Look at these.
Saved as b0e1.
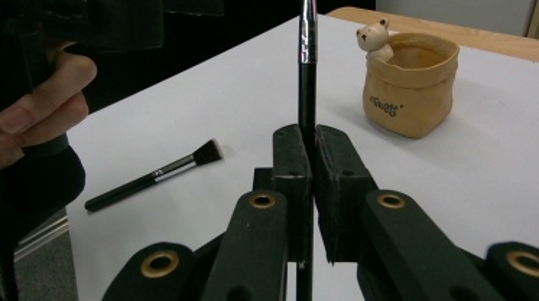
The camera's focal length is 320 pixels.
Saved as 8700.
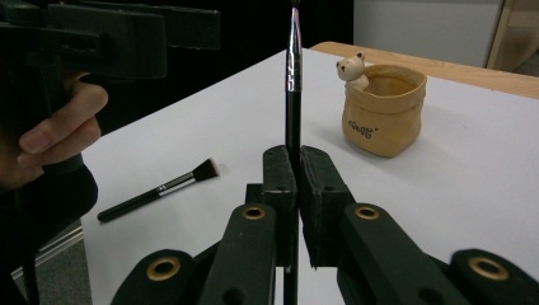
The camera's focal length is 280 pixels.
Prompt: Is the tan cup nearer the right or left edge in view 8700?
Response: Right

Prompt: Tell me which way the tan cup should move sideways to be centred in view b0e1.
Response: Left

